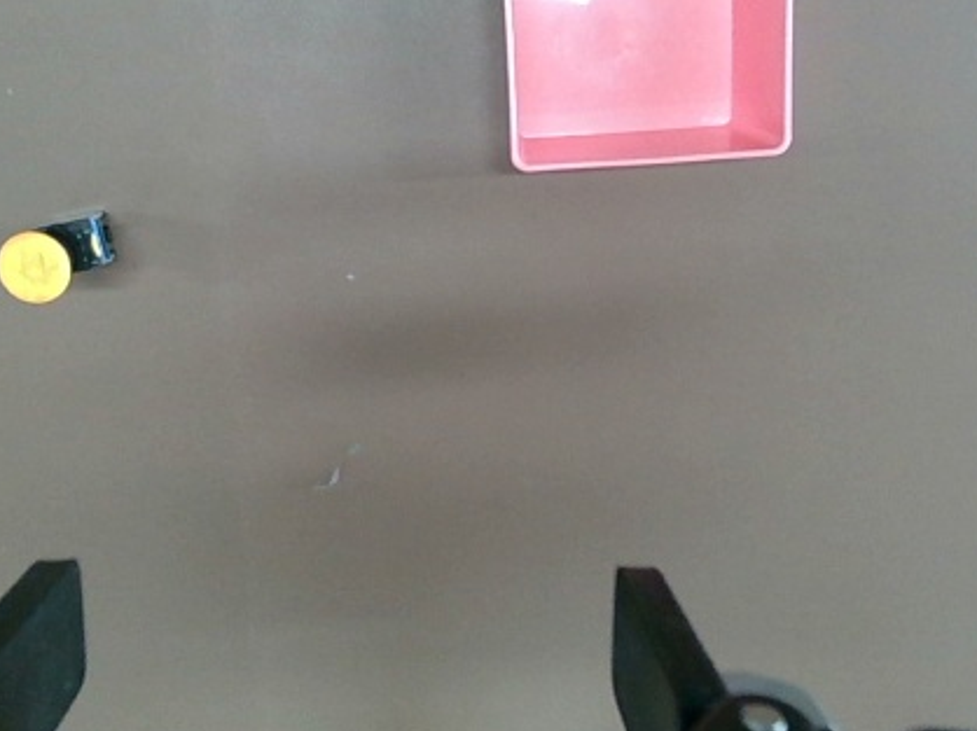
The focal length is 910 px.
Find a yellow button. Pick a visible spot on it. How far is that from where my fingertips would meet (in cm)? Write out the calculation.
Where the fingertips would meet: pixel (357, 589), depth: about 16.4 cm
Yellow button: pixel (33, 269), depth: about 47.8 cm
Forward = object depth - fingertip depth = 47.8 - 16.4 = 31.4 cm
Right of the fingertips: about -19.2 cm
Down from the fingertips: about -5.5 cm
Straight-line distance = sqrt(forward^2 + right^2 + down^2) = sqrt(31.4^2 + (-19.2)^2 + (-5.5)^2) = 37.2 cm
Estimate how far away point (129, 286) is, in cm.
56.2
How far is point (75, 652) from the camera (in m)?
0.15
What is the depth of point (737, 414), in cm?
57.5
